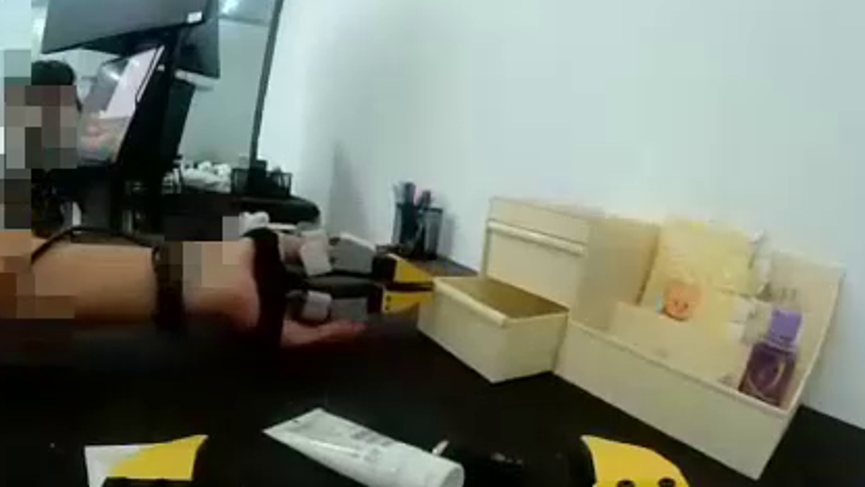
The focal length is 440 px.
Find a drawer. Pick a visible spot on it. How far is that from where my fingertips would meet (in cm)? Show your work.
Where the fingertips would meet: pixel (439, 422), depth ≈ 12.8 cm
Drawer: pixel (493, 325), depth ≈ 34.2 cm
Forward = object depth − fingertip depth = 34.2 − 12.8 = 21.4 cm
Right of the fingertips ≈ 6.1 cm
Down from the fingertips ≈ 1.1 cm
Straight-line distance = √(forward² + right² + down²) = √(21.4² + 6.1² + 1.1²) = 22.3 cm
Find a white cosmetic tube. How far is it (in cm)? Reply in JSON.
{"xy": [364, 458], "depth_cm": 19.9}
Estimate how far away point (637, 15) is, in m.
0.493
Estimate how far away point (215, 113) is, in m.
2.366
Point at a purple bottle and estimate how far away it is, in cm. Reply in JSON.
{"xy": [770, 361], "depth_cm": 22.6}
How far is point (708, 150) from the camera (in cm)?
42.1
